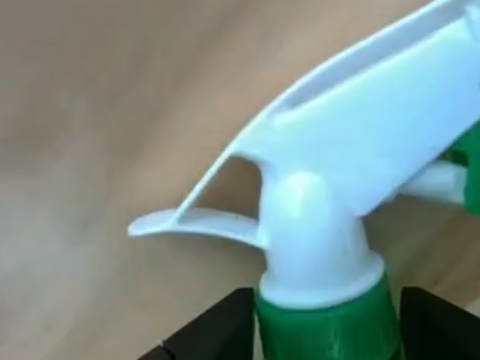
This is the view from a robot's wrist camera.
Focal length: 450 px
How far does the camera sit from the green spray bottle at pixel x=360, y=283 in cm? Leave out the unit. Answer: 9.1
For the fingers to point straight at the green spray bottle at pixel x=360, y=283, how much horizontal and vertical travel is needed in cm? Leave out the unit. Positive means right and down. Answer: 0.5, -1.6
